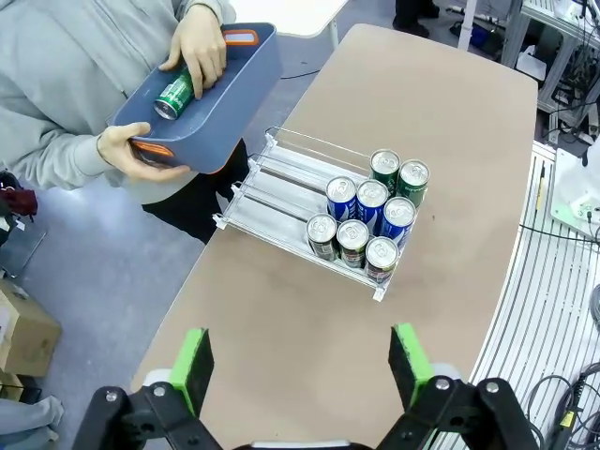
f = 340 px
Input: Judging from the image, how far is the cans at (367, 218) from the green can at (175, 94)?
Output: Approx. 39.6 centimetres.
Input: Judging from the image, how far is the dispenser at (282, 183) from the spot at (208, 226)?
Output: Approx. 34.5 centimetres.
Input: Judging from the image, how far is the spot at (43, 236) from the spot at (497, 250)?
Output: Approx. 259.7 centimetres.
